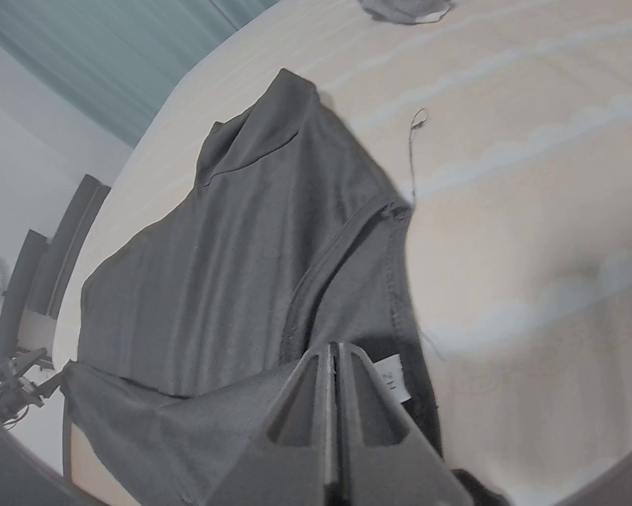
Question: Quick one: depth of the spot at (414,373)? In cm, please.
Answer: 9.8 cm

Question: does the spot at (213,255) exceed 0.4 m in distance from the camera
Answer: No

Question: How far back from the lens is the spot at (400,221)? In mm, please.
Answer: 126 mm

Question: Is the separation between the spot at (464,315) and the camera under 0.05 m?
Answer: No

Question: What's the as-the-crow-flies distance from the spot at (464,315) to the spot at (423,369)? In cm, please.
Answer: 2.9 cm

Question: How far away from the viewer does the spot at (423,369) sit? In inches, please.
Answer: 3.8 in

